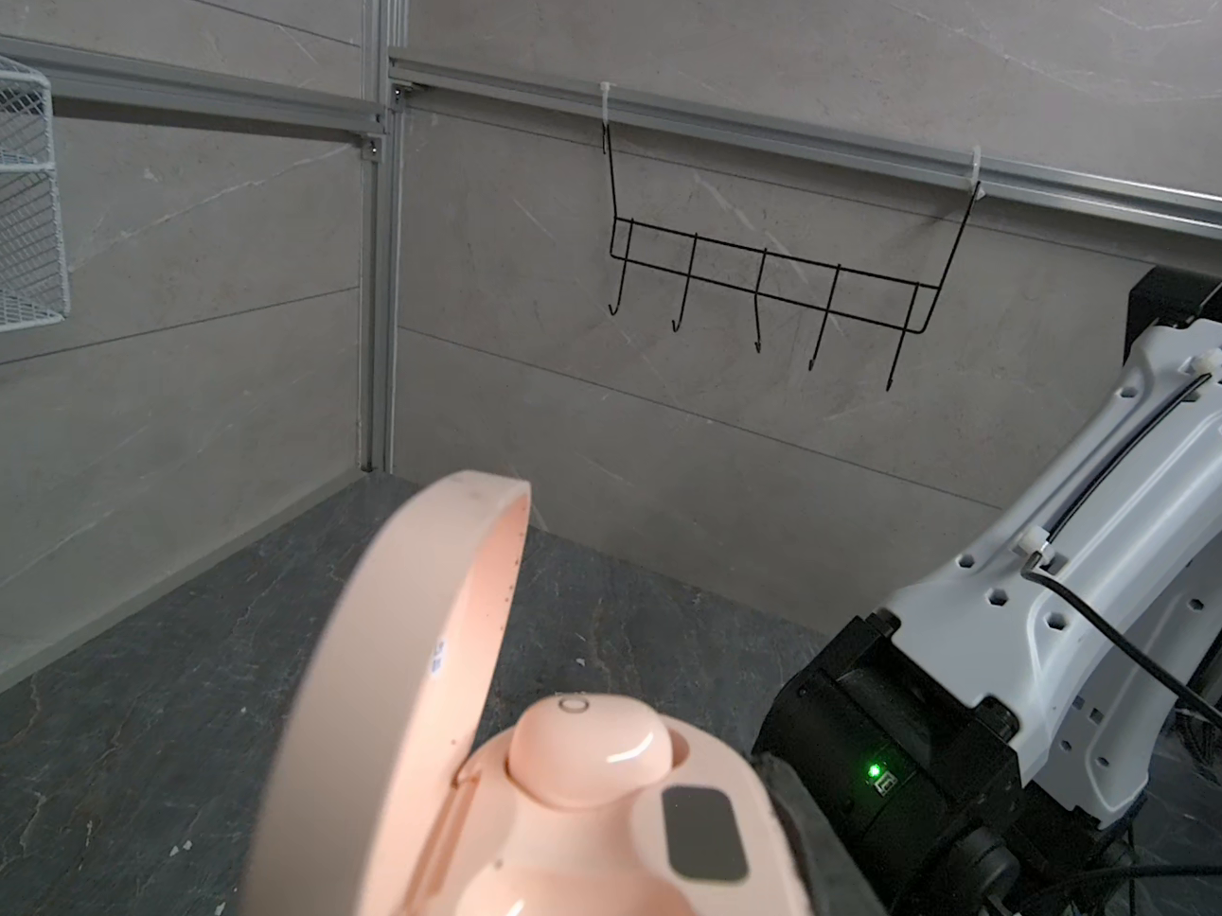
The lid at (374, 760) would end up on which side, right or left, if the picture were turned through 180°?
right
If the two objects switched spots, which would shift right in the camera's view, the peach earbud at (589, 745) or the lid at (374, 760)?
the lid
